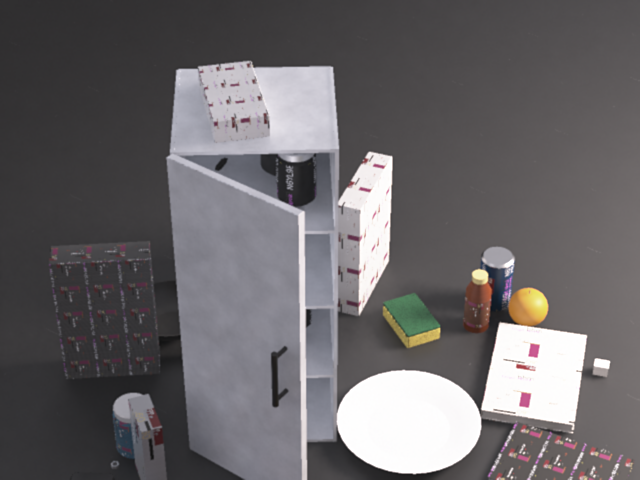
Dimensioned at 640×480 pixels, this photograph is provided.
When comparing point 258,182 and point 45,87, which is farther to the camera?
point 45,87

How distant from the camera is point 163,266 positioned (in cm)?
310.1

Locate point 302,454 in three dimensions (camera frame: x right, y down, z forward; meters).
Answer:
(-0.029, 0.360, 2.482)

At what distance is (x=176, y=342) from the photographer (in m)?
2.915

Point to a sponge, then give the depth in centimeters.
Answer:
(411,320), 291.4 centimeters

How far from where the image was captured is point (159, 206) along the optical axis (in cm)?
326.6

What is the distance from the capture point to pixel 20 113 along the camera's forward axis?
3.559m

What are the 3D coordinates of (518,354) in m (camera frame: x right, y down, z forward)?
(0.383, 0.221, 2.854)

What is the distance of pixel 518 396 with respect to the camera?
9.065ft

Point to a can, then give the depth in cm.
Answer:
[498,275], 292.2 cm

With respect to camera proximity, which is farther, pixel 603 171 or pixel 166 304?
pixel 603 171

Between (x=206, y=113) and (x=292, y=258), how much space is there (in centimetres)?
31.2

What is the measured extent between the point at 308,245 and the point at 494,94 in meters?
1.149

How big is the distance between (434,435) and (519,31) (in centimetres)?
149.6

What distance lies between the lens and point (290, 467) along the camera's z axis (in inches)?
99.21

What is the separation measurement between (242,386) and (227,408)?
81 millimetres

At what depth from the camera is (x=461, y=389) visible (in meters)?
2.775

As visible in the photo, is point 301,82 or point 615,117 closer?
point 301,82

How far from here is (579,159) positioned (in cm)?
340.5
